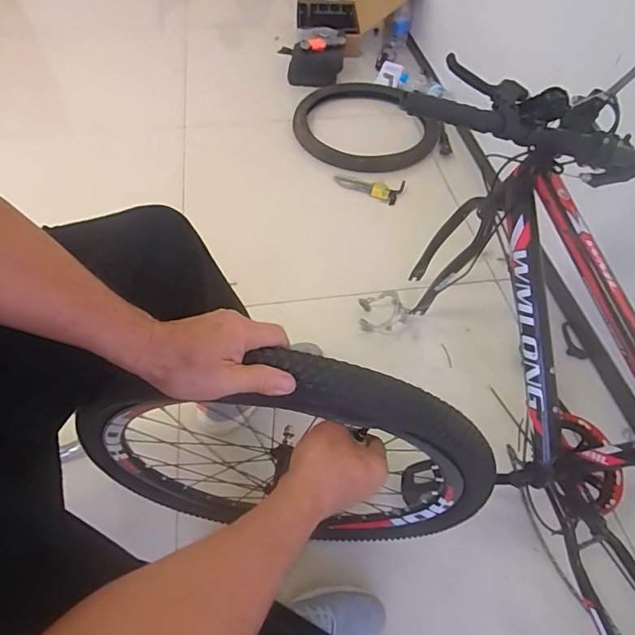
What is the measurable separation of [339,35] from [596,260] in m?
1.425

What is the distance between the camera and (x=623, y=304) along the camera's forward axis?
2.037ft

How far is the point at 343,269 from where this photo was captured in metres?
1.483

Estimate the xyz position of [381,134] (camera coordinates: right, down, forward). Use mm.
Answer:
(219, -630, 1580)

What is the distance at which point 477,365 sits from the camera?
1.005 metres

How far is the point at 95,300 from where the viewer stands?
35.6 centimetres

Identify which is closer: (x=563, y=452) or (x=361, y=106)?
(x=563, y=452)

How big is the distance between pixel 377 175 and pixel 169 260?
3.083 ft

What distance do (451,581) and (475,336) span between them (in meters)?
0.503

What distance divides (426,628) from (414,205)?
3.304 feet

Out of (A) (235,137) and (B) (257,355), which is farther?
(A) (235,137)

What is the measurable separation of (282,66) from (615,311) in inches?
65.92

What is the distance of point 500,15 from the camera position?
1.849m

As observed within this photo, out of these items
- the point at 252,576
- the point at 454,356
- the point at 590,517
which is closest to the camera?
the point at 252,576

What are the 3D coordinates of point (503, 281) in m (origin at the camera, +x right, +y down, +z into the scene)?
(0.468, -0.091, 1.156)

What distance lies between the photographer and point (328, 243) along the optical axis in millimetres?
1499

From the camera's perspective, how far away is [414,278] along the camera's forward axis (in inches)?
44.79

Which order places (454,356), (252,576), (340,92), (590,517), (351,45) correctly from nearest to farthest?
(252,576) → (590,517) → (454,356) → (340,92) → (351,45)

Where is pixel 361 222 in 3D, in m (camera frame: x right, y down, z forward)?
(0.134, -0.287, 1.393)

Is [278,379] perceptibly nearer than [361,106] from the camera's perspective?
Yes

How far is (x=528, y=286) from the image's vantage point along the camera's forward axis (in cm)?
74.5

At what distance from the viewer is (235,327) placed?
40.1 centimetres
